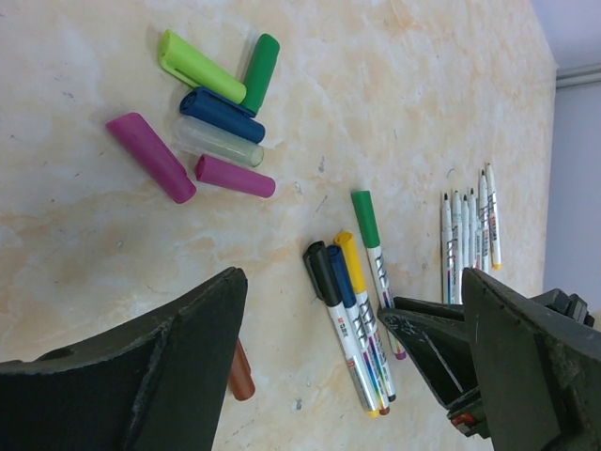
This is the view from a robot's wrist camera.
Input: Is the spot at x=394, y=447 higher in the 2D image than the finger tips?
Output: no
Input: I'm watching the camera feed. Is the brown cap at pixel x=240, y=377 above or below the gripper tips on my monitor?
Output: below
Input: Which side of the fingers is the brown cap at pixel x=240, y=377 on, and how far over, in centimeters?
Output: left by 5 cm
